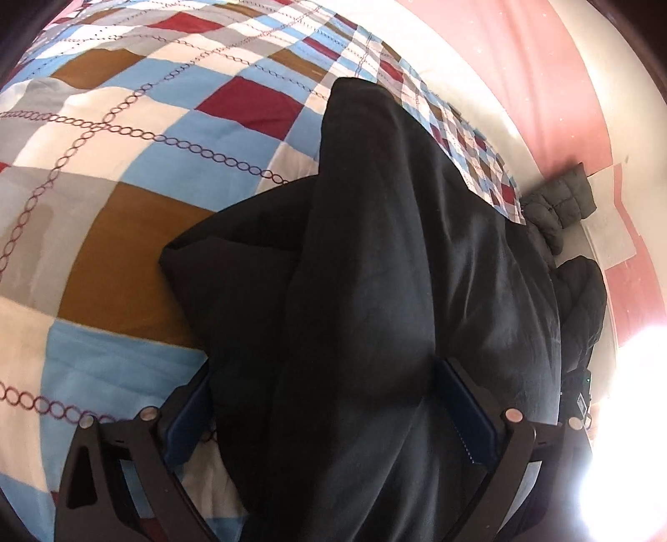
How far is it from the large black garment @ (375, 259) over to the checked bedspread @ (125, 175)? 12.7 cm
How far into the scene is pixel (187, 253), counting from the camera? 9.0 cm
Range to the checked bedspread @ (125, 175)? 9.0 cm
distance from camera to pixel (200, 323)? 8.7 cm
I want to know how far the large black garment @ (375, 259) is from the camera. 8.4 cm
i need the depth for pixel (532, 179) 81.1 cm
